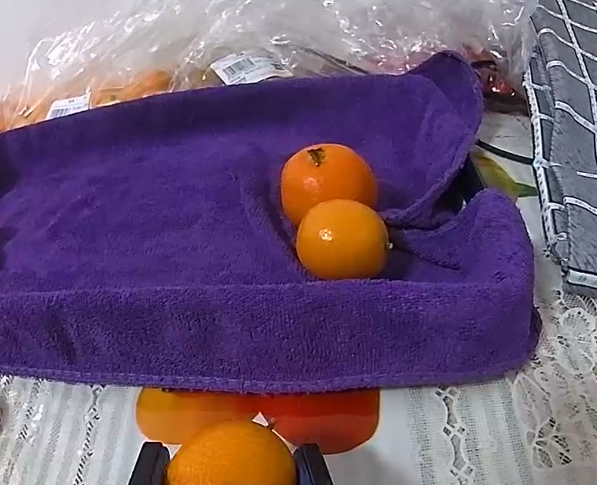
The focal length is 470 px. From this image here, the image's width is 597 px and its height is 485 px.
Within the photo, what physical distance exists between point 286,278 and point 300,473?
98 mm

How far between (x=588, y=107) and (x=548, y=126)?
36 millimetres

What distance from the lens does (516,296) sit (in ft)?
0.436

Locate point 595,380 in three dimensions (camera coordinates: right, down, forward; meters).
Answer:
(0.109, 0.042, 0.141)

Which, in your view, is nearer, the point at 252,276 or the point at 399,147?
the point at 252,276

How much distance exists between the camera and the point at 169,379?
152 mm

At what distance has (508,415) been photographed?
0.136m

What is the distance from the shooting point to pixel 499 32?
0.284m

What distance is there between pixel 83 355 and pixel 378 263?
0.112m

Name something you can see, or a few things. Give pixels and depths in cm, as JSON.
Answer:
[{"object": "purple towel", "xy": [191, 244], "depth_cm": 21.8}, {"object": "table", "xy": [568, 467], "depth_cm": 11.8}]

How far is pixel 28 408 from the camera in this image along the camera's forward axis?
0.503 ft

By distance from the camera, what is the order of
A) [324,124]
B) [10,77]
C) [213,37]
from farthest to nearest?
1. [10,77]
2. [213,37]
3. [324,124]

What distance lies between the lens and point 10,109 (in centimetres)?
40.2

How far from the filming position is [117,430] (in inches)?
5.68

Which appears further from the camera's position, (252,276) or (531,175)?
(531,175)

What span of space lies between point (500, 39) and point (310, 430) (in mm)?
287

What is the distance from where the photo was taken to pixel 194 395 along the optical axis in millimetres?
153

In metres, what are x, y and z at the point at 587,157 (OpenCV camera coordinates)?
(0.162, -0.055, 0.228)
